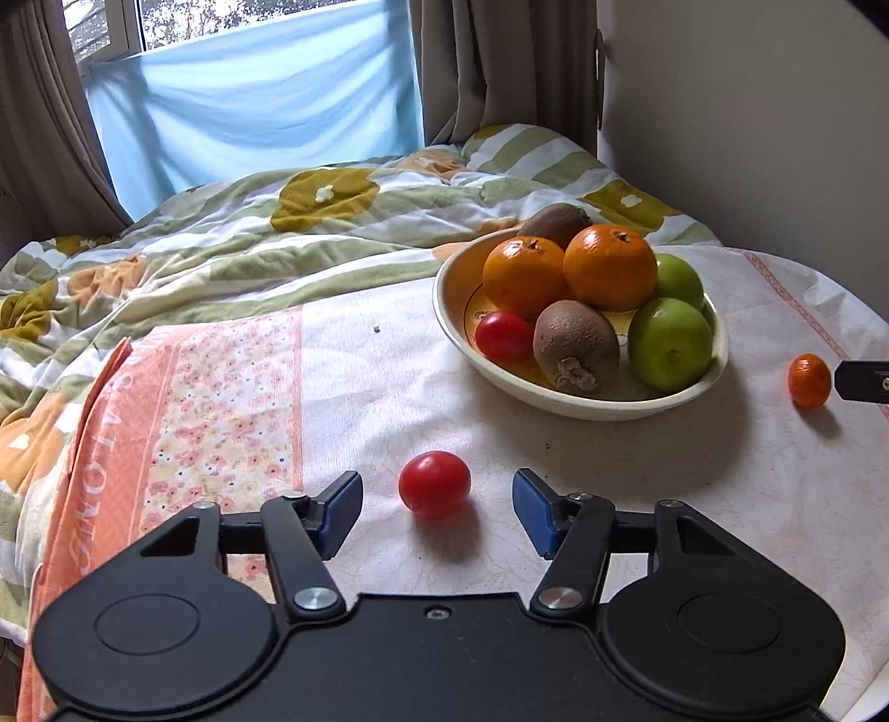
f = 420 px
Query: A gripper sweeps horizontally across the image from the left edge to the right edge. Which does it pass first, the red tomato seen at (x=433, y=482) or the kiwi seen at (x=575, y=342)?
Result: the red tomato
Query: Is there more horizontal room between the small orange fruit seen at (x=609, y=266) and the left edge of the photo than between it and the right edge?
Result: yes
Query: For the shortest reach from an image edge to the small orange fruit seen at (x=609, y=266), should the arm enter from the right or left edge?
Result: right
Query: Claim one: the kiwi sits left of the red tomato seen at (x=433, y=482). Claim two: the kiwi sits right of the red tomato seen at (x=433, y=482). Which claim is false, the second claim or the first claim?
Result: the first claim
